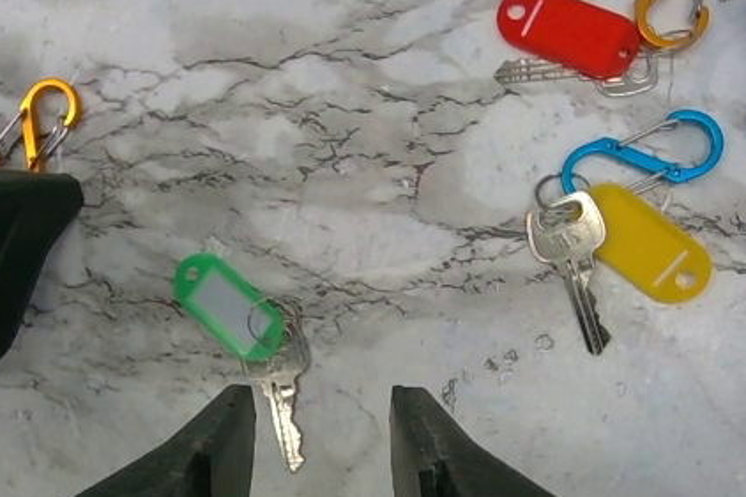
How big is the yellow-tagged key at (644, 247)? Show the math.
Physical size ≈ 3.9 cm
Edges: (603, 216), (702, 290)
Size in the image = √((702 − 603)² + (290 − 216)²) = 124 px
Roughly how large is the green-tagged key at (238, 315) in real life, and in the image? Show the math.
Physical size ≈ 4.9 cm
Edges: (182, 261), (276, 351)
Size in the image = √((276 − 182)² + (351 − 261)²) = 130 px
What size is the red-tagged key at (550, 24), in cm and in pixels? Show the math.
Physical size ≈ 4.8 cm
Edges: (500, 4), (633, 57)
Size in the image = √((633 − 500)² + (57 − 4)²) = 143 px
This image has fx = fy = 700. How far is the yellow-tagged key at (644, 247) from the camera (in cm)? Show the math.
Distance = focal length × physical size ÷ size in the image = 700 × 3.9 ÷ 124 = 22.0 cm
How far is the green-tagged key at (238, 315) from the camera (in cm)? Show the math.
Distance = focal length × physical size ÷ size in the image = 700 × 4.9 ÷ 130 = 26.4 cm
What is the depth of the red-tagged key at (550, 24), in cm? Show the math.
Distance = focal length × physical size ÷ size in the image = 700 × 4.8 ÷ 143 = 23.5 cm
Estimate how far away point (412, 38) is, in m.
0.246
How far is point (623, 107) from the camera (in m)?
0.232
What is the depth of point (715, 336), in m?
0.223
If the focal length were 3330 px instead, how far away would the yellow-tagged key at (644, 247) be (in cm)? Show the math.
Distance = focal length × physical size ÷ size in the image = 3330 × 3.9 ÷ 124 = 104.7 cm
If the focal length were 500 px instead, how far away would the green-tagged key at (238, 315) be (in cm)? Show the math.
Distance = focal length × physical size ÷ size in the image = 500 × 4.9 ÷ 130 = 18.8 cm
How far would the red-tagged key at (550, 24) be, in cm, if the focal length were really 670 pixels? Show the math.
Distance = focal length × physical size ÷ size in the image = 670 × 4.8 ÷ 143 = 22.5 cm
